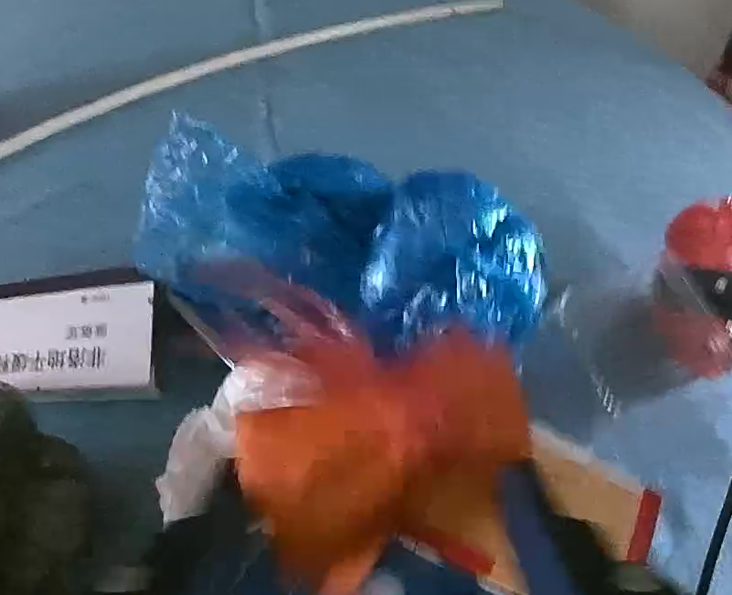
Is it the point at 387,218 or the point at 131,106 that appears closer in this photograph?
the point at 387,218

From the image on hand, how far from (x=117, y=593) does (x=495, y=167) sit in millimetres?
264

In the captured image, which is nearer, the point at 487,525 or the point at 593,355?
the point at 487,525

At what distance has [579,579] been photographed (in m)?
0.08

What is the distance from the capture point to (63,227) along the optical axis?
0.22 meters

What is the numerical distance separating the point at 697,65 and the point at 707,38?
0.209 ft

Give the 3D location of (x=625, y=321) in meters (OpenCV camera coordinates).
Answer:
(0.116, 0.010, 0.233)

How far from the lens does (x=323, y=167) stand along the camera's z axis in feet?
0.60

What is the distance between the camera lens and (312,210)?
0.567 ft

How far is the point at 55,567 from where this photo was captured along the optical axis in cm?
11.5

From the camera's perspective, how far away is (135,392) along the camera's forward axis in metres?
0.17

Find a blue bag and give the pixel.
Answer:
(356, 249)

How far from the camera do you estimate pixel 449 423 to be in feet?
0.40

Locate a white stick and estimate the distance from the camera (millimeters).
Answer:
[113,101], 275 millimeters

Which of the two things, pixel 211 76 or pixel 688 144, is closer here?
pixel 211 76

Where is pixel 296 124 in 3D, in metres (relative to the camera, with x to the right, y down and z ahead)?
(-0.036, -0.090, 0.281)

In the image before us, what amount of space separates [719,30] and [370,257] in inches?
41.09

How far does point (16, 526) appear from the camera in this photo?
0.11 metres

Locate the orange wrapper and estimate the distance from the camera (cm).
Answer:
(375, 450), 11.6 cm

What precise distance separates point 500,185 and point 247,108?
0.457ft
